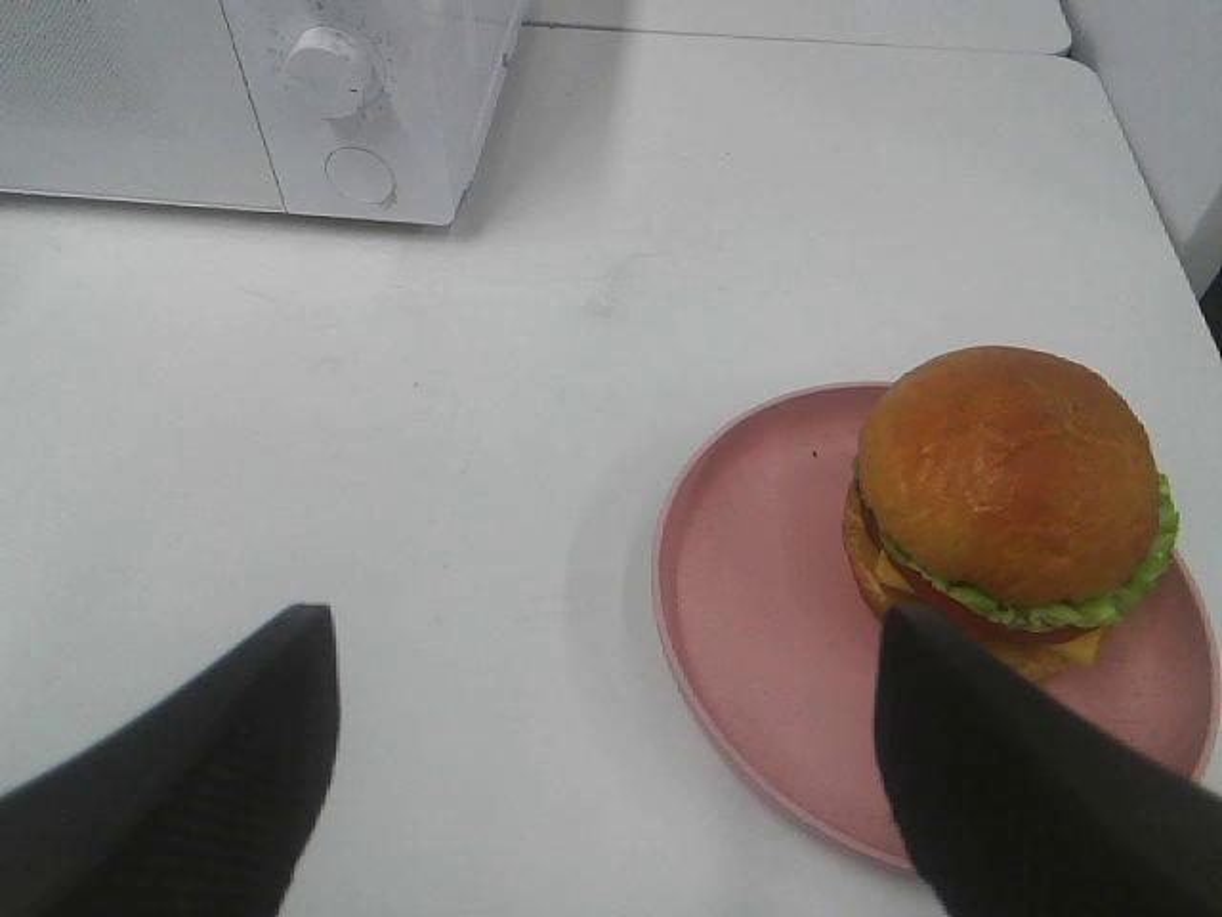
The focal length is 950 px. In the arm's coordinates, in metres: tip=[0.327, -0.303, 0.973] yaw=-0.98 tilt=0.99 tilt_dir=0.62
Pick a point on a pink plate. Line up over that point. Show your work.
Pink plate: at (764, 575)
Going straight down, the gripper lands: below the picture
Offset right in the picture ≈ 0.057 m
Offset up in the picture ≈ 0.129 m
Picture right, in the arm's axes = (cos(yaw), sin(yaw)) = (cos(-0.98), sin(-0.98)) = (0.557, -0.830)
Picture up, in the arm's axes = (-sin(yaw), cos(yaw)) = (0.830, 0.557)
Move = offset right × picture right + offset up × picture up = 0.057 × (0.557, -0.830) + 0.129 × (0.830, 0.557) = (0.139, 0.025) m
Goal = tip + move = (0.327, -0.303) + (0.139, 0.025) = (0.466, -0.278) m
Length of the move = √(0.139² + 0.025²) = 0.141 m
Lined up to begin with (within 0.02 m)? 0.141 ≥ 0.02, so no
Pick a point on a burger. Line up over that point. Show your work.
Burger: at (1007, 488)
Going straight down, the gripper lands: below the picture
Offset right in the picture ≈ 0.123 m
Offset up in the picture ≈ 0.115 m
Picture right, in the arm's axes = (cos(yaw), sin(yaw)) = (cos(-0.98), sin(-0.98)) = (0.557, -0.830)
Picture up, in the arm's axes = (-sin(yaw), cos(yaw)) = (0.830, 0.557)
Move = offset right × picture right + offset up × picture up = 0.123 × (0.557, -0.830) + 0.115 × (0.830, 0.557) = (0.164, -0.038) m
Goal = tip + move = (0.327, -0.303) + (0.164, -0.038) = (0.491, -0.341) m
Length of the move = √(0.164² + (-0.038)²) = 0.168 m
Lined up to begin with (within 0.02 m)? 0.168 ≥ 0.02, so no
